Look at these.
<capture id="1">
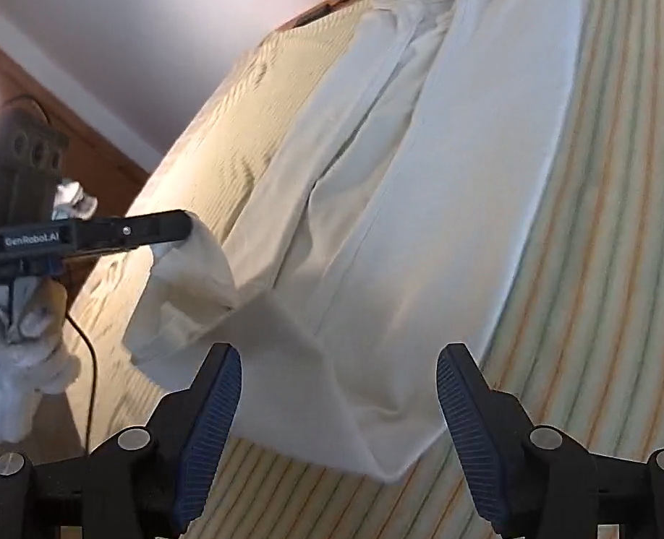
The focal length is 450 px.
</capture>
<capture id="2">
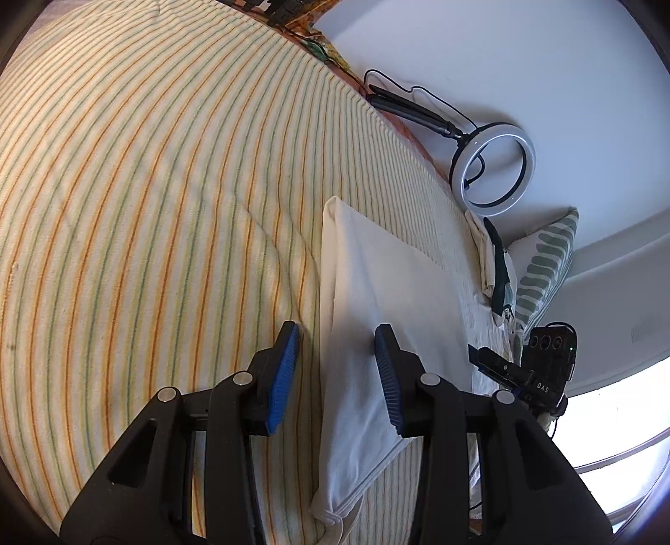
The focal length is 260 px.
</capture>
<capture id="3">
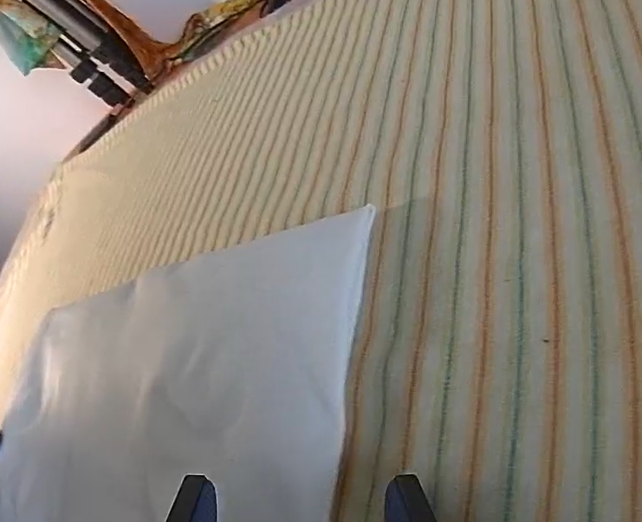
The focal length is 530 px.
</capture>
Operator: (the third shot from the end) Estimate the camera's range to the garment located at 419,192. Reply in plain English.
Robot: Somewhere near 22.0 centimetres.
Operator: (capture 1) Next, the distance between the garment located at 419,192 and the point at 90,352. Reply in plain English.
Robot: It comes to 38.4 centimetres.
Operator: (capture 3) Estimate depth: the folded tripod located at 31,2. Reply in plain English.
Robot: Roughly 41.5 centimetres.
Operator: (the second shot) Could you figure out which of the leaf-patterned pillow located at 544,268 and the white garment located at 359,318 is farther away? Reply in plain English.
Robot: The leaf-patterned pillow.
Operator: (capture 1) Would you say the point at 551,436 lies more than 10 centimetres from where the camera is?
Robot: nope
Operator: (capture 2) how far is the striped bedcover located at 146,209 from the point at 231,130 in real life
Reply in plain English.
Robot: Best guess: 7.6 centimetres.
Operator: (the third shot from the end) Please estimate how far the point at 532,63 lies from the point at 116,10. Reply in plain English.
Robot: ~107.5 centimetres
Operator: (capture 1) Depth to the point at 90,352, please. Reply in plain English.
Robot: It's roughly 41.7 centimetres from the lens.
